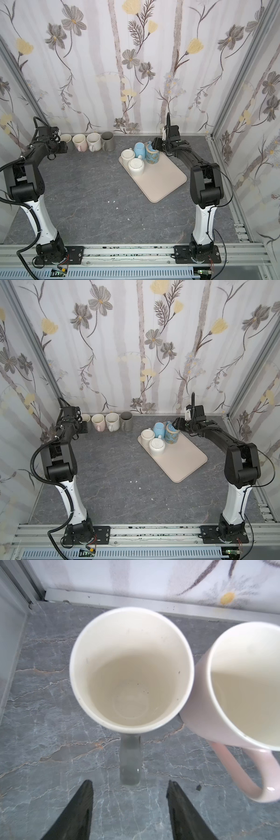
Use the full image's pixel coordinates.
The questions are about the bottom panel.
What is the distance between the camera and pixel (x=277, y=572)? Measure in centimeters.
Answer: I'd say 21.2 centimeters.
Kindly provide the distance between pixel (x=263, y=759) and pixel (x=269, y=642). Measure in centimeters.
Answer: Around 7.9 centimeters, point to point.
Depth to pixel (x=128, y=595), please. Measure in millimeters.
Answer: Close to 249 millimeters.
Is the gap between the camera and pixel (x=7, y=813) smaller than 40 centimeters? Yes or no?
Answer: Yes
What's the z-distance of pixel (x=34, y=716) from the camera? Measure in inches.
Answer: Roughly 7.3 inches from the viewpoint.
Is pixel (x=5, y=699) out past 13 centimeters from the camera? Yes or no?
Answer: Yes
